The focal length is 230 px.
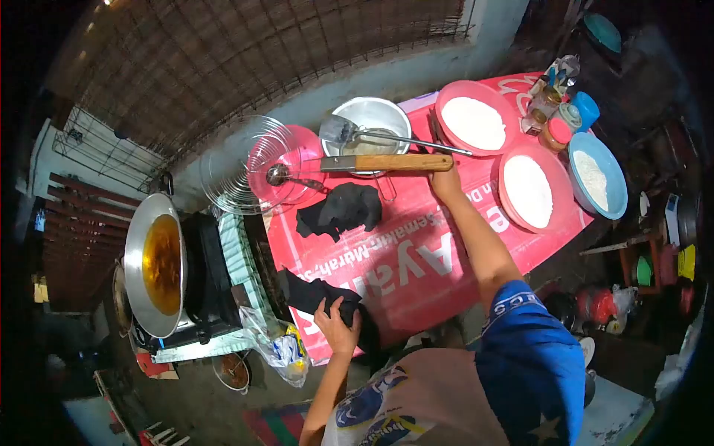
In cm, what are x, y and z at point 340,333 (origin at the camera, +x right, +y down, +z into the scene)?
(-5.5, 24.1, 45.7)

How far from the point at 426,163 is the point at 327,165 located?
0.711 ft

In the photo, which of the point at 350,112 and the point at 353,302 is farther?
the point at 350,112

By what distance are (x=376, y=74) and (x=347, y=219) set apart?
3.027 ft

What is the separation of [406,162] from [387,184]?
0.13 metres

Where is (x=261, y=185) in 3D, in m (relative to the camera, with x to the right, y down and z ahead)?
(-0.309, -0.113, 0.631)

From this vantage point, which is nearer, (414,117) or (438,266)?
(438,266)

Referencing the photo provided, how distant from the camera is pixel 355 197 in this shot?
560mm

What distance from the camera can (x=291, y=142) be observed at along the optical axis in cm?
53.3

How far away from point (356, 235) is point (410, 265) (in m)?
0.15

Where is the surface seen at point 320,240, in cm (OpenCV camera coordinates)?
(-11.5, 4.3, 58.0)

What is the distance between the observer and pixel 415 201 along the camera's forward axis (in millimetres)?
569

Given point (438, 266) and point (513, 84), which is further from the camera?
point (513, 84)

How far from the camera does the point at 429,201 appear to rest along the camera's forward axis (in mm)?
564

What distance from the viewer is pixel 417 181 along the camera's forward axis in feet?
1.90

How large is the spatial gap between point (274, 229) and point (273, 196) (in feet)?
0.32

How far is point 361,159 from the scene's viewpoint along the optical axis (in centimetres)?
47.9

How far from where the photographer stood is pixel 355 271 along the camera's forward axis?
21.74 inches

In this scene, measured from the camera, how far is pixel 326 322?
478 mm

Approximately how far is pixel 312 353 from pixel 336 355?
104 mm

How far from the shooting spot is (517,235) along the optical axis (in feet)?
1.66
